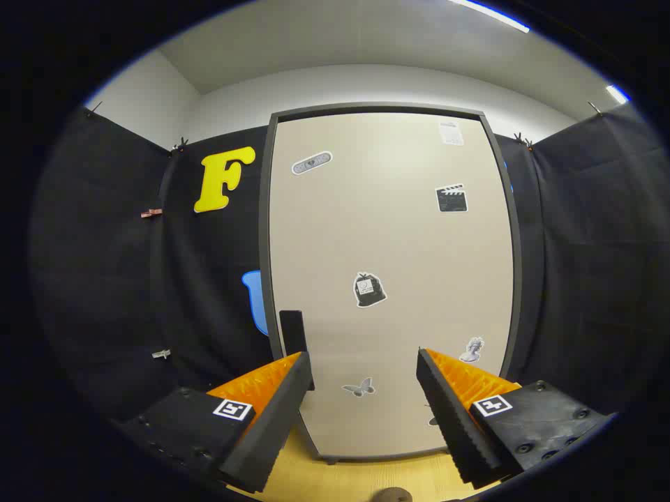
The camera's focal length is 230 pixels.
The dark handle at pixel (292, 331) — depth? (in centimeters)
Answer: 28.4 centimetres
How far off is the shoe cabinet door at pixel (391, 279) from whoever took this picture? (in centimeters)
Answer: 27.2 centimetres
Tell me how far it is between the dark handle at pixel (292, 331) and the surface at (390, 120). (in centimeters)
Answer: 37.1 centimetres
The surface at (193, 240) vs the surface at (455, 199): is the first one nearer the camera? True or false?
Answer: false
